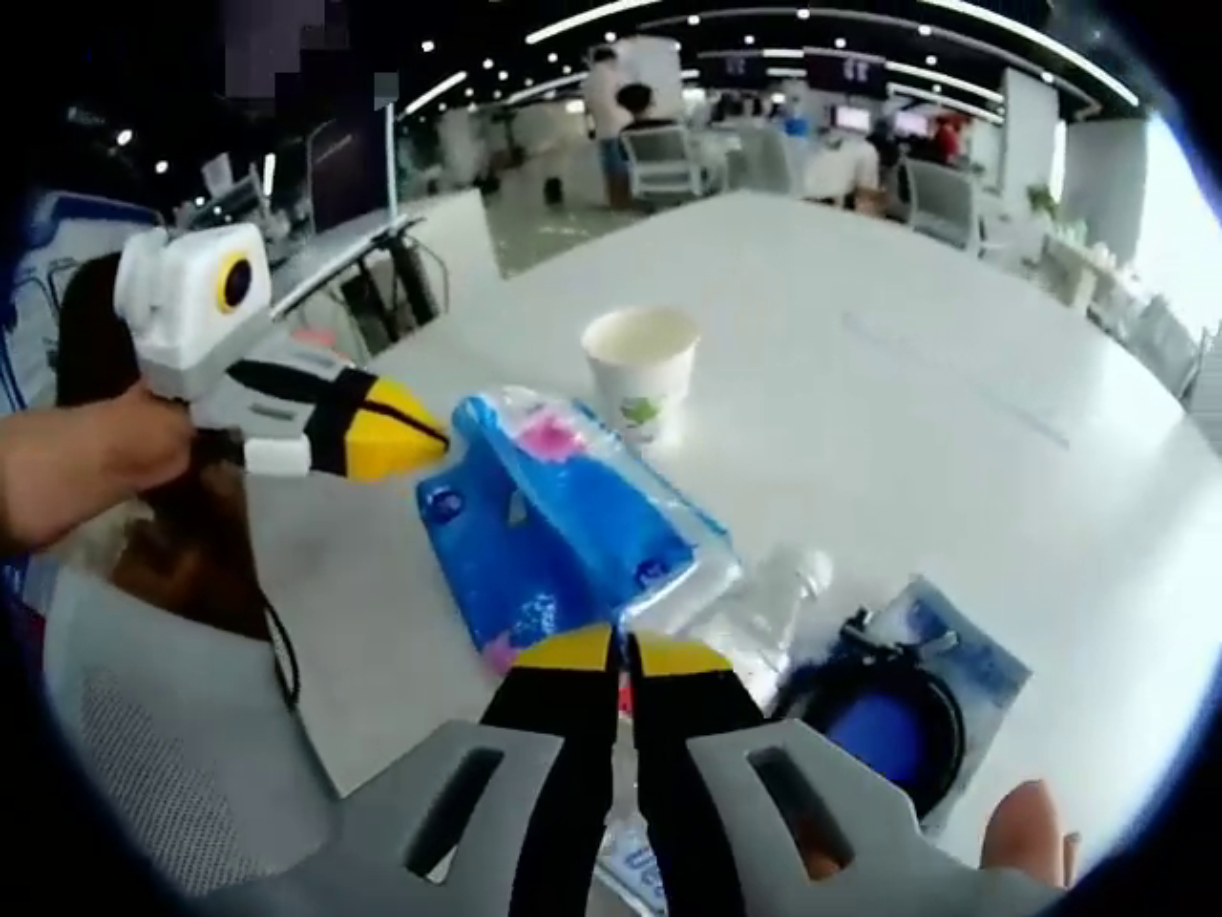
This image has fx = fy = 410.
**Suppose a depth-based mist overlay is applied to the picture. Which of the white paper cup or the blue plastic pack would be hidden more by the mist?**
the white paper cup

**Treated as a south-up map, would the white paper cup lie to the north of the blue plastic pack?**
no

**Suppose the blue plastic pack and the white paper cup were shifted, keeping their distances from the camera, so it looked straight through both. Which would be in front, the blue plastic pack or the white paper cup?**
the blue plastic pack

